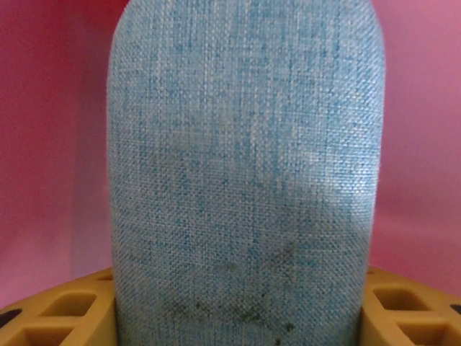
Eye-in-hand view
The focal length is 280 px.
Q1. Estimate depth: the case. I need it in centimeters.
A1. 5.7 cm

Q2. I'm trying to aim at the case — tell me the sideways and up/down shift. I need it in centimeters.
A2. right by 0.3 cm and up by 4.8 cm

